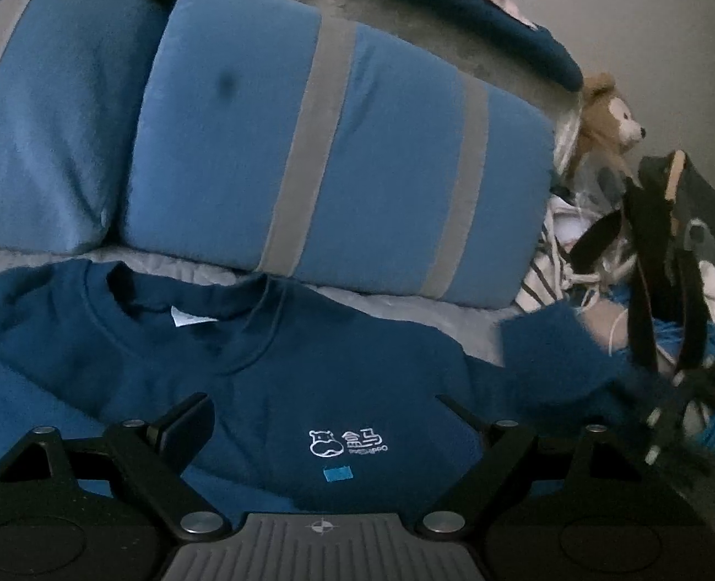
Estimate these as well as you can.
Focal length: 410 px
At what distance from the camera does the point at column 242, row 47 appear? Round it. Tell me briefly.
Somewhere near 35 cm.
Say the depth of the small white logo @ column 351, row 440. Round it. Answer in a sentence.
I'd estimate 29 cm.
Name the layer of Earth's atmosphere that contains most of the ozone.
Most of the ozone is found in the stratosphere.
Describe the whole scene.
A dark blue sweatshirt with a small white logo is spread out on a grey quilted surface, in front of blue cushions with grey stripes. A plush bear, black straps and other clutter are piled on the right. Two black gripper jaws reach in from the bottom of the view.
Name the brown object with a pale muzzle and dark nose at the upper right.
A plush teddy bear
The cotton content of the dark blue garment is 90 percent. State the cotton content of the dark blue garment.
The cotton content of the dark blue garment is 90 percent.
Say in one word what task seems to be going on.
Folding
